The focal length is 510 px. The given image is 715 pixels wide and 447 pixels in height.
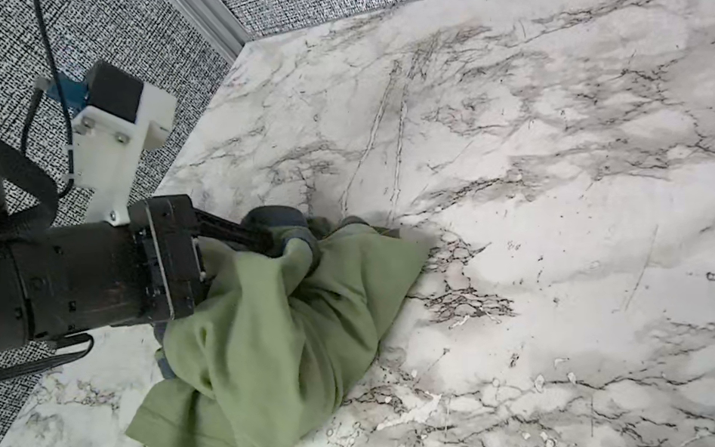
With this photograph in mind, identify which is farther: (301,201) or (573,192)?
(301,201)

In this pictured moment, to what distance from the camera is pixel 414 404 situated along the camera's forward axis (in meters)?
0.311

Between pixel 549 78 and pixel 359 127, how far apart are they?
0.192m

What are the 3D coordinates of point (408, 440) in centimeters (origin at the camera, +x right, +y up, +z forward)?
(3.2, -12.5, 29.9)

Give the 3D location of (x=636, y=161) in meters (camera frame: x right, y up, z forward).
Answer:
(0.177, 0.038, 0.303)

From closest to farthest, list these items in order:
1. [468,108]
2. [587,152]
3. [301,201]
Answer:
[587,152] < [468,108] < [301,201]

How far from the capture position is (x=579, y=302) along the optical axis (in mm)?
277

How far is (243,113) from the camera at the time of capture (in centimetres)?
67.9

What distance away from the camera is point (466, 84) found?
446 millimetres

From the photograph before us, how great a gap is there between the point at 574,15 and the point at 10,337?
0.428m

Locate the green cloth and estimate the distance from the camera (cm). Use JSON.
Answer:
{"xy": [277, 350], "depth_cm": 30.7}

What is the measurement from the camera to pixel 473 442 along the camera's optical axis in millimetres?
273

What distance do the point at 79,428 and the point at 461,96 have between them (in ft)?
1.526

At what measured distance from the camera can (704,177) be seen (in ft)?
0.882

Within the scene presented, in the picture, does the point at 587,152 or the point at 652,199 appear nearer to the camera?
the point at 652,199

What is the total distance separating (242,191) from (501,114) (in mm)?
300

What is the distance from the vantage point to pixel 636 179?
29.6 centimetres

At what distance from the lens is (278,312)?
1.011ft
